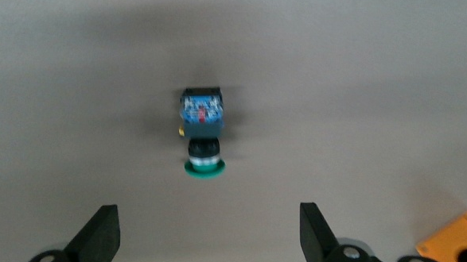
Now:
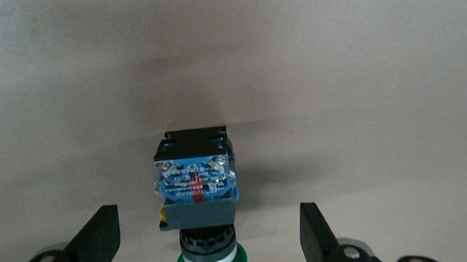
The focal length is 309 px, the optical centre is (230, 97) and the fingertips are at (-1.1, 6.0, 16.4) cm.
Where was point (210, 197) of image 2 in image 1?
[208, 120]
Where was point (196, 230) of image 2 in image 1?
[198, 139]
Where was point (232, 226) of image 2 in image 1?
[217, 141]
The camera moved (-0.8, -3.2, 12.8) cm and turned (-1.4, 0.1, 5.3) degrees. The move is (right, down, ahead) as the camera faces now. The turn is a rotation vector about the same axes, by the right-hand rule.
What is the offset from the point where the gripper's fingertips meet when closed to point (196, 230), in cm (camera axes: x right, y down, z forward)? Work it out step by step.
Match in image 1: (198, 139)
Lens distortion: small
With the camera's turn undone = (198, 139) rotated by (1.4, -0.1, -5.3) degrees = (201, 134)
Parallax in y = 134 - 230 = -96 px
Pixels from centre = 134 - 97 = 37 px
Depth = (focal length × move down - pixels from centre × move ahead) / parallax = (309 × (-3.2) - 37 × 12.8) / (-96) = (-988.8 - 473.6) / (-96) = -1462.4 / (-96) = 15.2 cm
Right of the camera = (x - centre x) × depth / focal length = (196 - 230) × 15.2 / 309 = -1.7 cm
Down from the camera = (y - centre y) × depth / focal length = (230 - 97) × 15.2 / 309 = 6.5 cm
From the fingertips = (right, down, depth) - fingertips = (-1.7, 6.5, 15.2) - (-1.1, 6.0, 16.4) = (-0.6, 0.5, -1.2) cm
Between the fingers? yes
